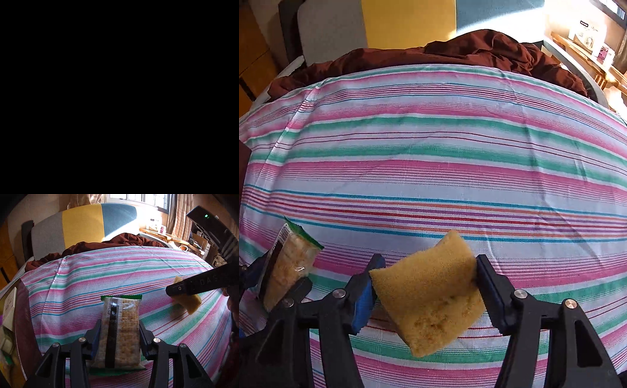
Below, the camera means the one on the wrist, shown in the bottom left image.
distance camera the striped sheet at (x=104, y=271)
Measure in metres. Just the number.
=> 0.215
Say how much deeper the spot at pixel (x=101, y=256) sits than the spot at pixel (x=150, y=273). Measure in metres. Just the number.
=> 0.058
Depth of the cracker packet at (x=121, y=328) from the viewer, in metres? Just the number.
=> 0.097
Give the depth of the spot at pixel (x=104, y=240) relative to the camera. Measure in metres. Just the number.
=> 0.734
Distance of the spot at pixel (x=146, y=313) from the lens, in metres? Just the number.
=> 0.139
